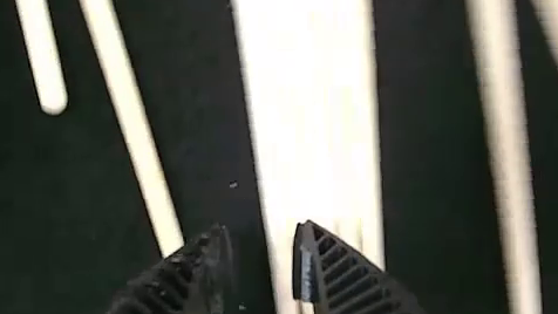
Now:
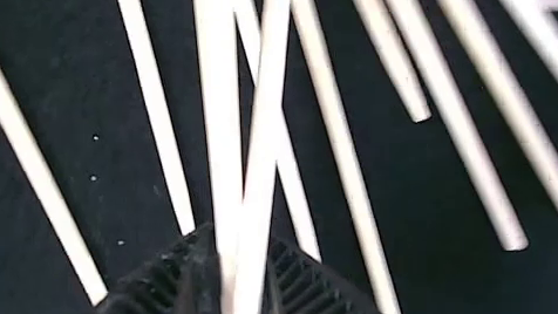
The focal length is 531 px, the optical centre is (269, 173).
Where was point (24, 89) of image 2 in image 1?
[164, 127]
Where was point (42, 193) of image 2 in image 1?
[166, 242]
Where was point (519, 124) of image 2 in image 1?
out of view
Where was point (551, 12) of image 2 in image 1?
out of view
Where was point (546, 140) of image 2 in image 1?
out of view
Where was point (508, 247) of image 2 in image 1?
out of view
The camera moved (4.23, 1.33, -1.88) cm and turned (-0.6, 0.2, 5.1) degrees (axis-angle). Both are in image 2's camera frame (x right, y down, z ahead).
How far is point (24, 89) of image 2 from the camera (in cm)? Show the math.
In image 1: (164, 127)
Lens distortion: small
Corrected for the turn = (164, 127) rotated by (0.6, -0.2, -5.1) degrees = (158, 131)
Shift in x = 158 - 24 = 134 px
Pixels from centre = 158 - 269 = -111 px
Depth = (focal length · move right - pixels from centre · move ahead) / shift = (531 · 4.23 - (-111) · (-1.88)) / 134 = (2246.13 - 208.68) / 134 = 2037.45 / 134 = 15.2 cm
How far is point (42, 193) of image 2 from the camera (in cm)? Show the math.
In image 1: (166, 242)
Lens distortion: small
Corrected for the turn = (166, 242) rotated by (0.6, -0.2, -5.1) degrees = (171, 245)
Shift in x = 171 - 42 = 129 px
Pixels from centre = 171 - 269 = -98 px
Depth = (focal length · move right - pixels from centre · move ahead) / shift = (531 · 4.23 - (-98) · (-1.88)) / 129 = (2246.13 - 184.24) / 129 = 2061.89 / 129 = 16.0 cm
